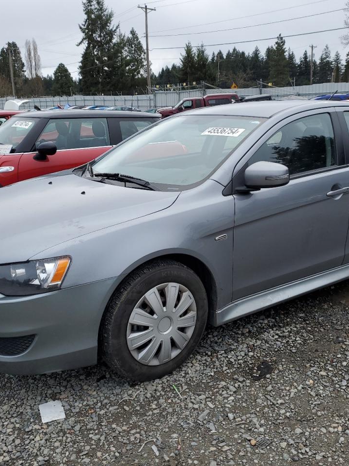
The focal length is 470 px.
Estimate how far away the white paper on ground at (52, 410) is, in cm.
256.4
